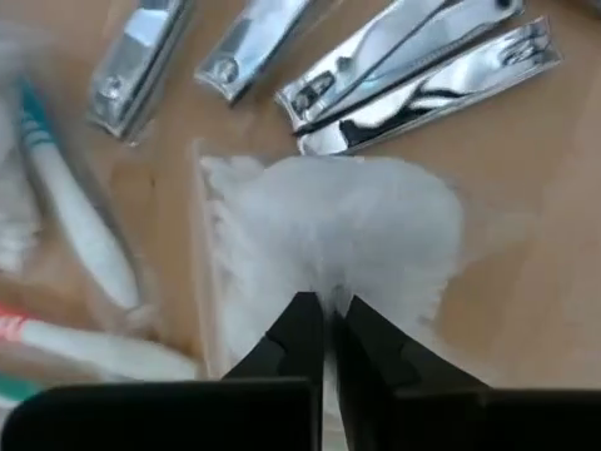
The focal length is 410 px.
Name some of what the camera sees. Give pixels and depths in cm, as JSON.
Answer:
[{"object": "nail clippers", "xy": [416, 69], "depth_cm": 11.9}]

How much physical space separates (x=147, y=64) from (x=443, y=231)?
4.00 inches

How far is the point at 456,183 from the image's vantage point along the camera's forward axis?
127 millimetres

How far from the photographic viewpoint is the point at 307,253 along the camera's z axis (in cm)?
10.8

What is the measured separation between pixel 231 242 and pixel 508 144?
90mm

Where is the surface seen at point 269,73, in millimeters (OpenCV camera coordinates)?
(-9, -46, 124)

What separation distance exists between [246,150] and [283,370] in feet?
0.271

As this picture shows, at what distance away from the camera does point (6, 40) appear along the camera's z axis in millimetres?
118

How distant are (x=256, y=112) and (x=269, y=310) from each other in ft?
0.201

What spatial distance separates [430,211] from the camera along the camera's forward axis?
11.5cm

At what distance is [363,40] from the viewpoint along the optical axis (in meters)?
0.119

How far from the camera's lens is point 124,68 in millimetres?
121

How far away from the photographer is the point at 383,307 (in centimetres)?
11.2

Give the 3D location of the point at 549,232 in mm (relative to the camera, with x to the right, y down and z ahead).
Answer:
(76, 2, 125)

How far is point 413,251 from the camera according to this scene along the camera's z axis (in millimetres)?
113
